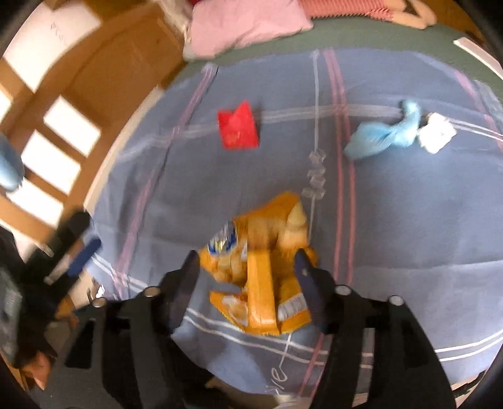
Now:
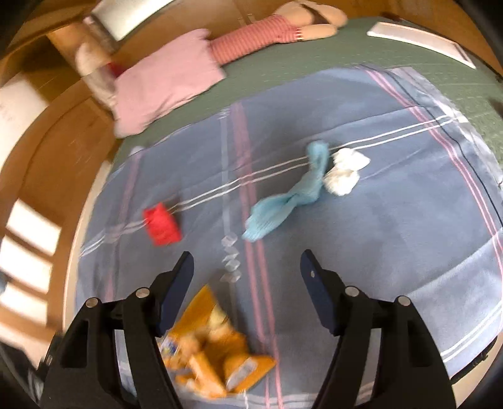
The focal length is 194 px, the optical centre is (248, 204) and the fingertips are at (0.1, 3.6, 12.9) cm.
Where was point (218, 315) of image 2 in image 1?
[298, 216]
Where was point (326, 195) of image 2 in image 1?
[417, 146]
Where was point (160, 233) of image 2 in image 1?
[233, 136]
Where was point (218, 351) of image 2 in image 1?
[280, 265]
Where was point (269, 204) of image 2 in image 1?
[372, 130]
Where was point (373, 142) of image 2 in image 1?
[455, 124]
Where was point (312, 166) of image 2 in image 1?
[408, 117]
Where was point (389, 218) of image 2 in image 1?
[464, 188]
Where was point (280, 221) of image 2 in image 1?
[378, 151]
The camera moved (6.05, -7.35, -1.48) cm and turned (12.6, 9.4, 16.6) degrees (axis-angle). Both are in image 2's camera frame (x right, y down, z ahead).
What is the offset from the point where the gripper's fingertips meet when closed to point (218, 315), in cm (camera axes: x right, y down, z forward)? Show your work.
Match in image 1: (298, 216)
Lens distortion: too large to triangulate
Depth by eye ~ 17.9 cm
Right of the camera ~ -3.2 cm
Down from the camera ~ 11.7 cm
From the fingertips = (right, down, depth) - fingertips = (-3.2, 11.7, 17.9) - (0.1, 3.6, 12.9) = (-3.3, 8.1, 5.0) cm
Between the fingers? no
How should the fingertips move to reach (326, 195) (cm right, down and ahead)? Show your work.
Match in image 1: (417, 146)
Lens distortion: too large to triangulate
Depth by eye ~ 23.2 cm
Right of the camera ~ 9.9 cm
Down from the camera ~ -1.2 cm
From the fingertips = (right, down, depth) - fingertips = (9.9, -1.2, 23.2) - (0.1, 3.6, 12.9) = (9.8, -4.8, 10.3) cm
Between the fingers? no
